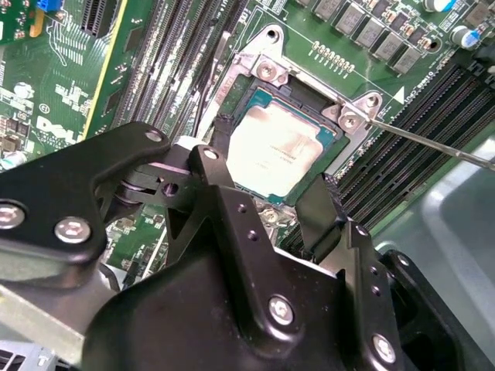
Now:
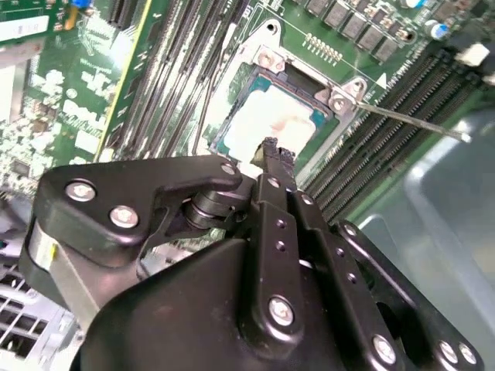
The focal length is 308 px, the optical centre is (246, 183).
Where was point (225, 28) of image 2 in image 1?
[218, 35]
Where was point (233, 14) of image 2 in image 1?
[227, 18]
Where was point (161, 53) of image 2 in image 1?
[145, 64]
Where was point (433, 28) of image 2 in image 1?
[464, 36]
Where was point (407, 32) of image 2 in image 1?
[430, 40]
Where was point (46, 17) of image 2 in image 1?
[2, 23]
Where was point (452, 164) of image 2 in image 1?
[478, 189]
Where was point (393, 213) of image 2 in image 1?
[409, 242]
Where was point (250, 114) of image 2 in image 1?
[248, 132]
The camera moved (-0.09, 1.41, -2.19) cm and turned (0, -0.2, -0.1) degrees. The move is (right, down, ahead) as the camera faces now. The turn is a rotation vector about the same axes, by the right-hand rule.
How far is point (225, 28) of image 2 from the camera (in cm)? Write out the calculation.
In image 1: (218, 35)
Lens distortion: small
Without the rotation = (218, 35) rotated by (0, 0.2, 0.1) degrees = (219, 35)
Shift in y = 35 - 28 = 7 px, too small to triangulate
Depth by eye ~ 15.3 cm
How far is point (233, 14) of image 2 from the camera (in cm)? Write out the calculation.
In image 1: (227, 18)
Lens distortion: small
Without the rotation = (227, 18) rotated by (0, 0.2, 0.1) degrees = (228, 18)
Shift in x = 228 - 233 = -5 px, too small to triangulate
Depth by eye ~ 14.9 cm
